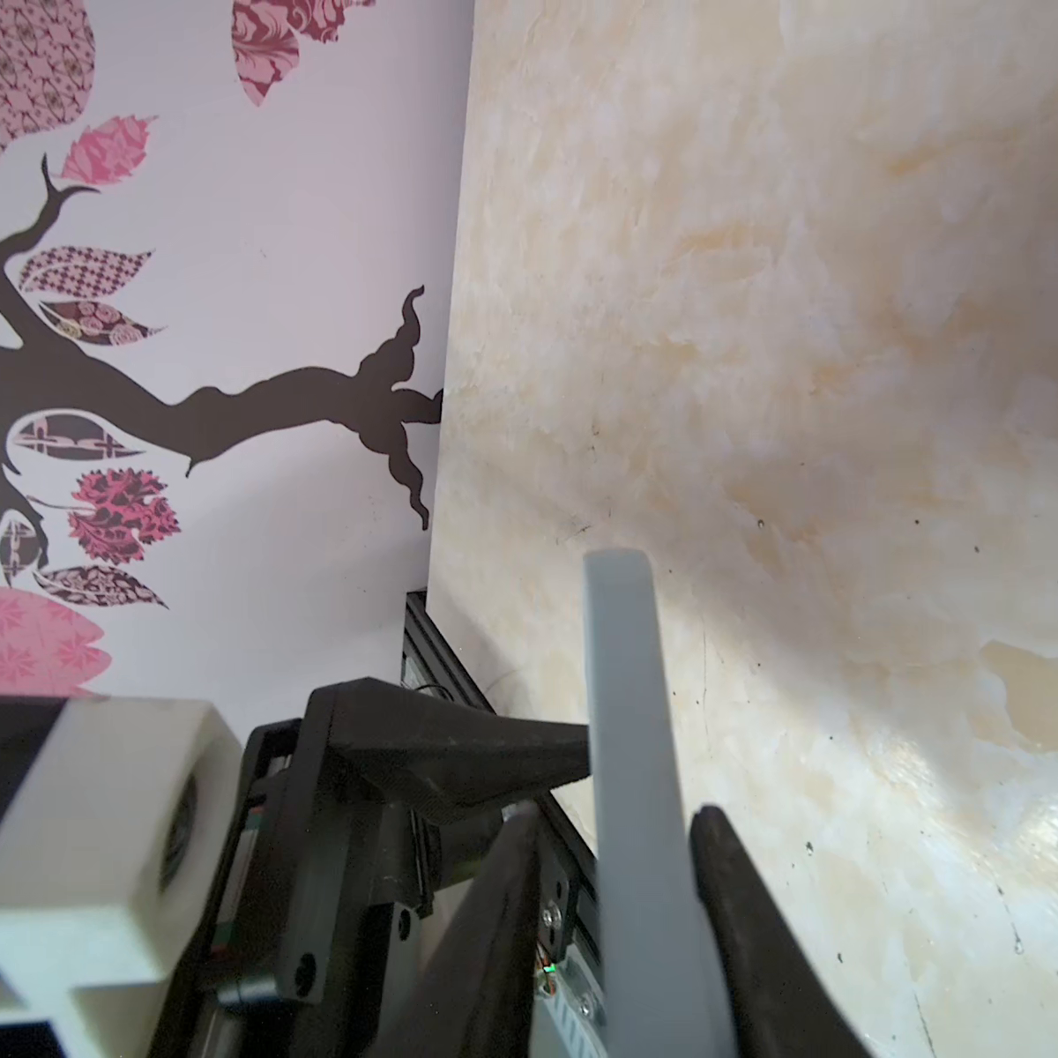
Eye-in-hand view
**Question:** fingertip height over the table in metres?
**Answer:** 0.150 meters

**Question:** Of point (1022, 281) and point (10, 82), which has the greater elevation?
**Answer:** Point (10, 82)

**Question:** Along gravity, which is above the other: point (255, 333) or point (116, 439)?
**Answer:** Point (116, 439)

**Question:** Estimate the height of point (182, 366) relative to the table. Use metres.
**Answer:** 0.216 meters

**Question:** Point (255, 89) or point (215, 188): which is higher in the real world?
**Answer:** Point (215, 188)

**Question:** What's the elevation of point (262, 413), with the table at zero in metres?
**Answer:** 0.153 meters

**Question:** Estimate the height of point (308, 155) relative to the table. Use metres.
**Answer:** 0.120 meters

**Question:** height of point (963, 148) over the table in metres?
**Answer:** 0.000 meters

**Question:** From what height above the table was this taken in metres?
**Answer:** 0.203 meters

